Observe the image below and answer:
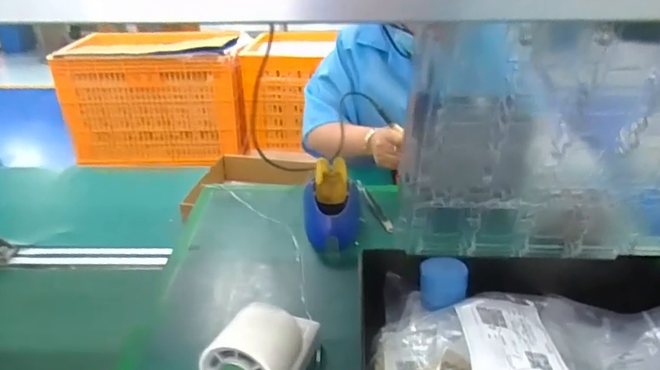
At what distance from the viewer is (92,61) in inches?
65.90

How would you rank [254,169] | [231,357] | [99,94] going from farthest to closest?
1. [99,94]
2. [254,169]
3. [231,357]

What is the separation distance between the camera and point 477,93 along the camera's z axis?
0.380 m

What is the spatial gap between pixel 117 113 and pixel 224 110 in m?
0.369

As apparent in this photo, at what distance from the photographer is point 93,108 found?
175.4 cm

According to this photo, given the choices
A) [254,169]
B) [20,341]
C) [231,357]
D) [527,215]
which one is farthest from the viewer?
[254,169]

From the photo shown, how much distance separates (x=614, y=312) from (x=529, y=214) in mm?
115

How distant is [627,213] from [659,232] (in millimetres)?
40

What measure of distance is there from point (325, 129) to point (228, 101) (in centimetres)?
83.2

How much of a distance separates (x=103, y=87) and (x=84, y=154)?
0.863 feet

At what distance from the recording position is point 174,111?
1.819m

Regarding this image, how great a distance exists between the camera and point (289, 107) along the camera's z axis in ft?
5.935

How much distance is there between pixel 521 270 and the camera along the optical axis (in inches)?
19.06

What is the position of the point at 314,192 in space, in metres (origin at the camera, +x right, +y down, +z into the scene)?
(-0.019, 0.009, 0.632)

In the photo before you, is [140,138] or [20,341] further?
[140,138]

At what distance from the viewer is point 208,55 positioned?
1.715 metres

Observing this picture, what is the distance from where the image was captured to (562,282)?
0.466 m

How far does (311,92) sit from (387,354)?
0.812 meters

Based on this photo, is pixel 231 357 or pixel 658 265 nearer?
pixel 231 357

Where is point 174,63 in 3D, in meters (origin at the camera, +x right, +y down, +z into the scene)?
(-0.533, -0.417, 1.724)

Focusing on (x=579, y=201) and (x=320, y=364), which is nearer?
(x=579, y=201)

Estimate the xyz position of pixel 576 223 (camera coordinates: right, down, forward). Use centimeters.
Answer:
(20.1, 3.1, 41.1)

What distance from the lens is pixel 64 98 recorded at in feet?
5.638
